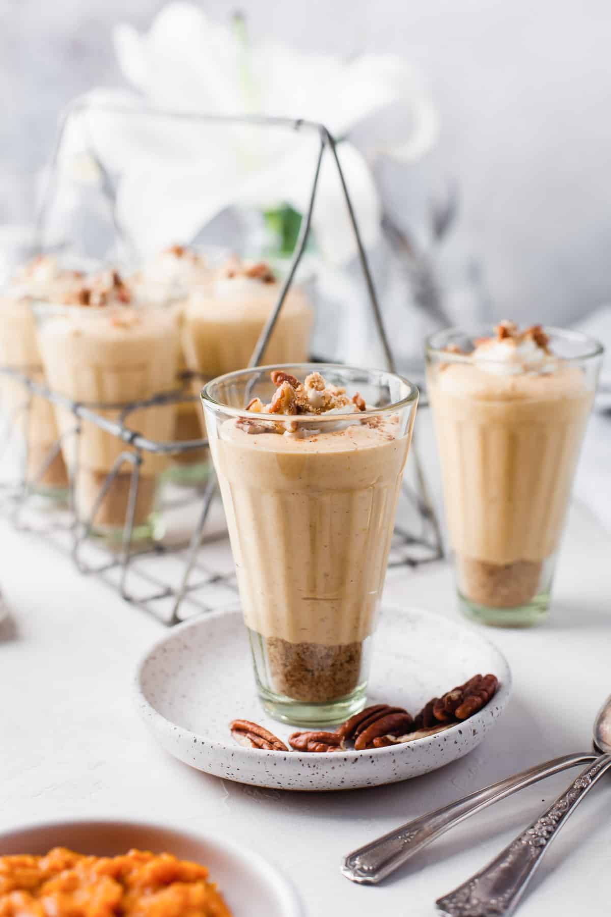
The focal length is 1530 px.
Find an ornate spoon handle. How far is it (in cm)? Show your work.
Position in the image: (441, 823)
Opposite edges: (343, 874), (594, 755)
Size in the image = √((594 - 343)² + (874 - 755)²) = 278 px
Real size ≈ 9.2 cm
Distance from the camera = focal length × real size / size in the image = 1530 × 9.2 / 278 = 50.6 cm
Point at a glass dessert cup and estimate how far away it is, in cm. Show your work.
Position in the image: (311, 529)
Opposite edges: (309, 364), (311, 724)
Size in the image = √((311 - 309)² + (724 - 364)²) = 360 px
Real size ≈ 13.5 cm
Distance from the camera = focal length × real size / size in the image = 1530 × 13.5 / 360 = 57.4 cm
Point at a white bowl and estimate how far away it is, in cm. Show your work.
Position in the image: (226, 693)
Opposite edges: (141, 707), (509, 691)
Size in the image = √((509 - 141)² + (707 - 691)²) = 368 px
Real size ≈ 14.5 cm
Distance from the camera = focal length × real size / size in the image = 1530 × 14.5 / 368 = 60.3 cm
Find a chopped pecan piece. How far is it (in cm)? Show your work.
Position in the image: (255, 736)
Opposite edges: (229, 725), (287, 749)
Size in the image = √((287 - 229)² + (749 - 725)²) = 63 px
Real size ≈ 2.3 cm
Distance from the camera = focal length × real size / size in the image = 1530 × 2.3 / 63 = 55.9 cm
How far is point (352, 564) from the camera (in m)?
0.575
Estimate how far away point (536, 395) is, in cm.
65.1
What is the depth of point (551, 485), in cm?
67.4
